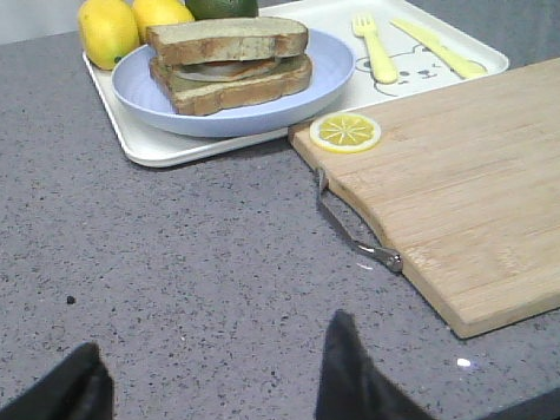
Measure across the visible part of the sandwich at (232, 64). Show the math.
True size ≈ 15.1 cm
Endpoints: (151, 73), (308, 56)
Size in pixels = √((308 − 151)² + (73 − 56)²) = 158 px
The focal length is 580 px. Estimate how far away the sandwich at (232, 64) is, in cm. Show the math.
Depth = focal length × true size / size in pixels = 580 × 15.1 / 158 = 55.4 cm
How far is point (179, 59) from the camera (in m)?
0.487
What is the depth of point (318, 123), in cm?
48.5
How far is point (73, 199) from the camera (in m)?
0.465
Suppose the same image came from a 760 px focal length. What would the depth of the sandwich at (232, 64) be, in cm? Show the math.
Depth = focal length × true size / size in pixels = 760 × 15.1 / 158 = 72.6 cm
